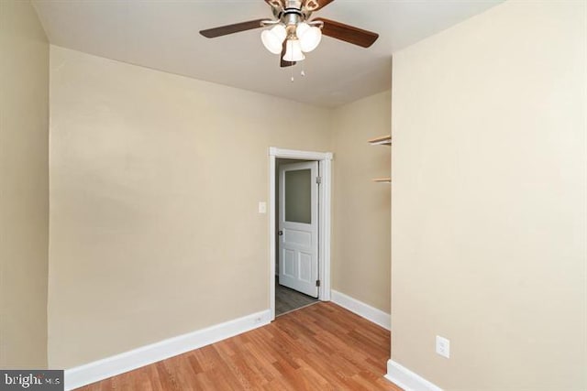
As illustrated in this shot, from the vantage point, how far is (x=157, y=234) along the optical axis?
233 centimetres

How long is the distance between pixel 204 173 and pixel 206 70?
3.01ft

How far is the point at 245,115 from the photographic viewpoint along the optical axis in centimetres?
279

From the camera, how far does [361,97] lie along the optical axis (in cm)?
304

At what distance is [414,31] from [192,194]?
7.14ft

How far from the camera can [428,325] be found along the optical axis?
1.86 meters

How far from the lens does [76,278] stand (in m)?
2.00

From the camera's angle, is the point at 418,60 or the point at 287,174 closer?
the point at 418,60

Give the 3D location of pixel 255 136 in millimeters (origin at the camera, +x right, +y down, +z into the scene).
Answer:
(-408, -629, 2857)

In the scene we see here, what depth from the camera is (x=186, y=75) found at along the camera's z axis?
95.3 inches

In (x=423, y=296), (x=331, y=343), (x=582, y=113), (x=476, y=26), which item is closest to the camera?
(x=582, y=113)

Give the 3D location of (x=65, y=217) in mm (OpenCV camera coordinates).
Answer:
(-1674, 162, 1957)

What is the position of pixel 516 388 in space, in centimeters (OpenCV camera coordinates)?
(122, 106, 146)

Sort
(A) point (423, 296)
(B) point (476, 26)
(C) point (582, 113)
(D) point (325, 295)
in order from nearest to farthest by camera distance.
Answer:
(C) point (582, 113), (B) point (476, 26), (A) point (423, 296), (D) point (325, 295)

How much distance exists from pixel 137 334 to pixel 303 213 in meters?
2.27

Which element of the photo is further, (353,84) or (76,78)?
(353,84)

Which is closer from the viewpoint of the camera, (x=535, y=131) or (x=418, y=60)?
(x=535, y=131)

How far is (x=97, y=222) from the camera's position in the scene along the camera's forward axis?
81.8 inches

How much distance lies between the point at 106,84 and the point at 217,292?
2.05 meters

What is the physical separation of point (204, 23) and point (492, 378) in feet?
8.99

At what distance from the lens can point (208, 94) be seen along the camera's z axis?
256 centimetres

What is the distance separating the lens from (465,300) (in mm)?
1666

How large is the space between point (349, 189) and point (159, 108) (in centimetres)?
221
